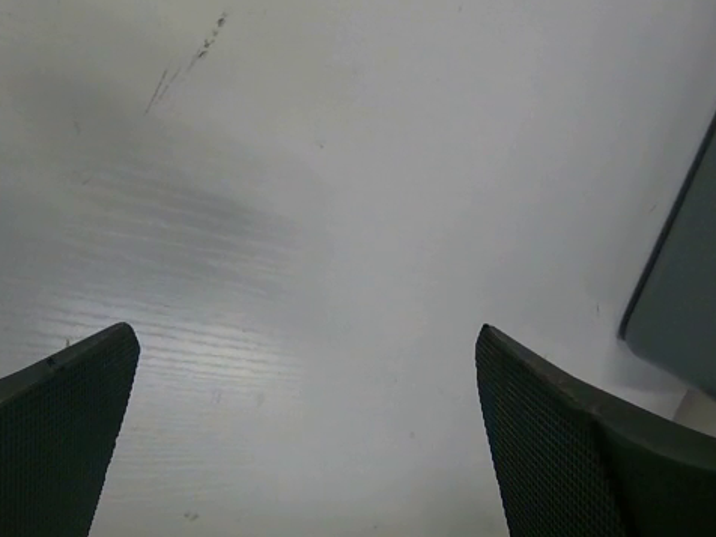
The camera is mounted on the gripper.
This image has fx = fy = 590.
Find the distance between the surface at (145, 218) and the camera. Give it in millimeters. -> 220 millimeters
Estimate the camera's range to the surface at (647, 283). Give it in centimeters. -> 53.9 centimeters
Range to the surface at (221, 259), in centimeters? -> 24.8 centimeters
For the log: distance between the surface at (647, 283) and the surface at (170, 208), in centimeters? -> 45.8 centimeters
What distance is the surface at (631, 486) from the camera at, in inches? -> 2.9 inches
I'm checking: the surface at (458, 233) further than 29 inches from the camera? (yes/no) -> no
